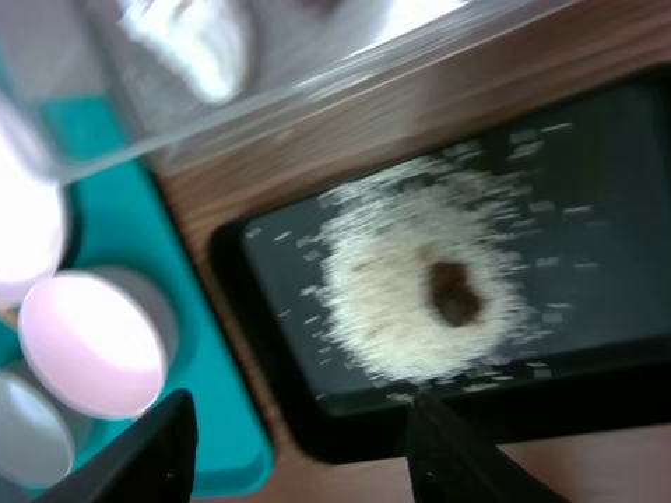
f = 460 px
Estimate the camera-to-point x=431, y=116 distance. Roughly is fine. 26 cm.
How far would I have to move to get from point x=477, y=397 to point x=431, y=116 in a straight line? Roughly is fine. 19 cm.
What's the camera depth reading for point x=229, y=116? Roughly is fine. 18 cm.
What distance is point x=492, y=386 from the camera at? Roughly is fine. 32 cm.
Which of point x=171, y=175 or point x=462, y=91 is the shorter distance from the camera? Point x=462, y=91.
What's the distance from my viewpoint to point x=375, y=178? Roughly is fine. 28 cm.
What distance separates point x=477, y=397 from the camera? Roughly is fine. 32 cm.
